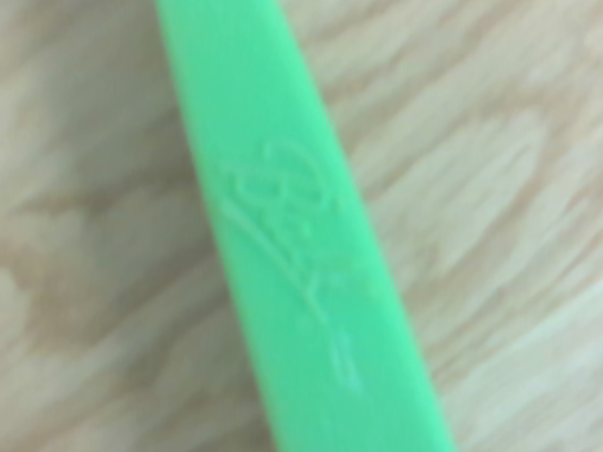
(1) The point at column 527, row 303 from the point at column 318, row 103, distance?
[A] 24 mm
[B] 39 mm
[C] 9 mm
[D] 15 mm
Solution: B
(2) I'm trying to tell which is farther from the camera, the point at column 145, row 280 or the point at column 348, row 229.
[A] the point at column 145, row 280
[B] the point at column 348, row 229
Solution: A
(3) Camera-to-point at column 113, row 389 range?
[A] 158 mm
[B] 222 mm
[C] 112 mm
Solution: A
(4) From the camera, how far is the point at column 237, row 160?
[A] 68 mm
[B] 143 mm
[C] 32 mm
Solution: B
